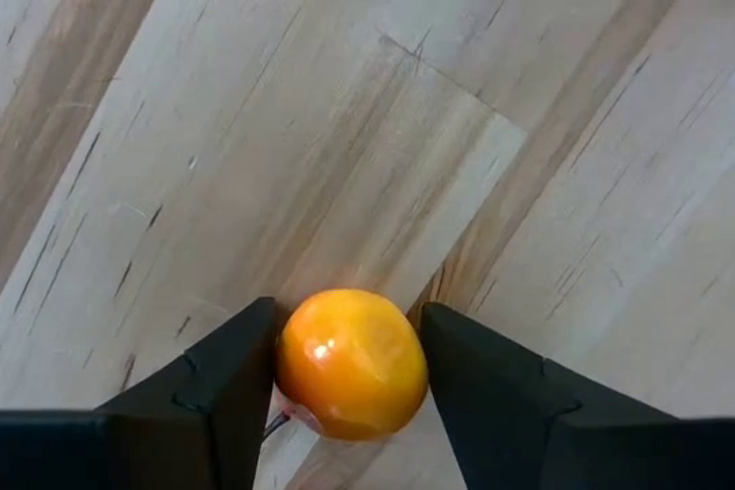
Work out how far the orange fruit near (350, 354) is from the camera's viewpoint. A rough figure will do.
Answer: Around 3 in.
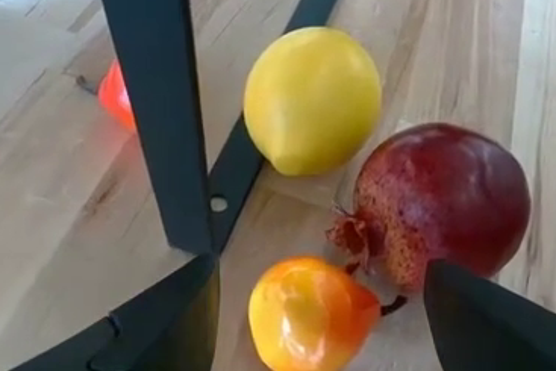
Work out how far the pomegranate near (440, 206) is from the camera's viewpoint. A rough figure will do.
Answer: Around 5 in.
